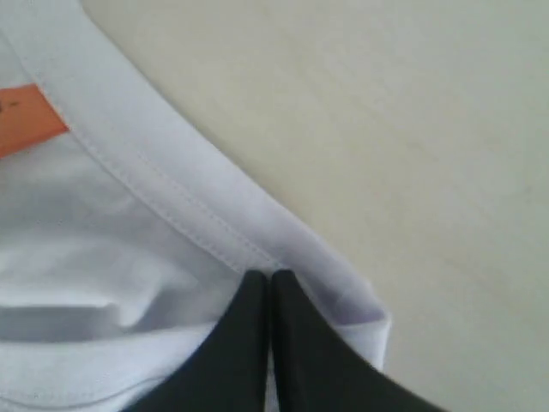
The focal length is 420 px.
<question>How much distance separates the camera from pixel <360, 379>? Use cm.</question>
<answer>6.8 centimetres.</answer>
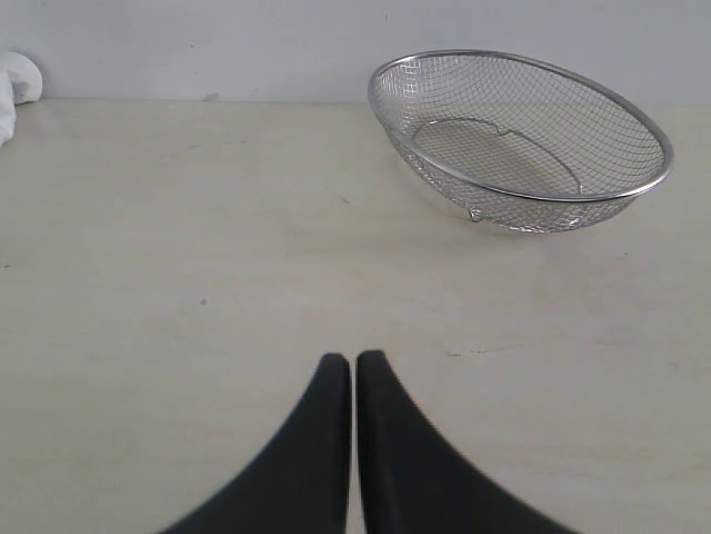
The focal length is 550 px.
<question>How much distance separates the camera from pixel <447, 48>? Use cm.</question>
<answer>61.3 centimetres.</answer>
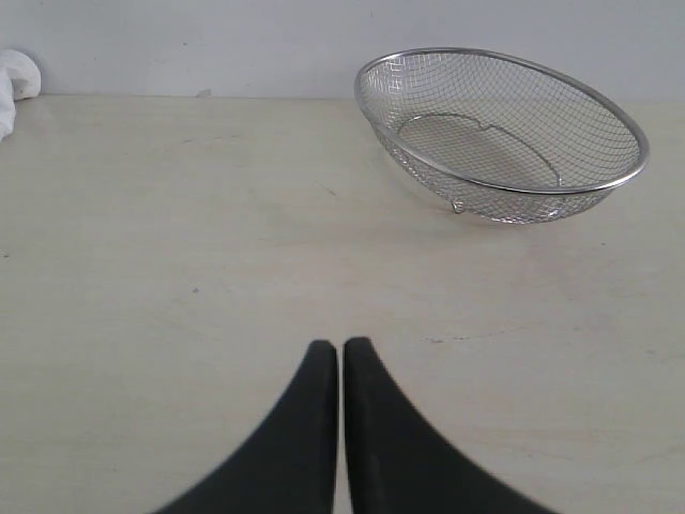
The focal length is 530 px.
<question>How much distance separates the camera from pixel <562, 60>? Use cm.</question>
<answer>61.3 centimetres.</answer>
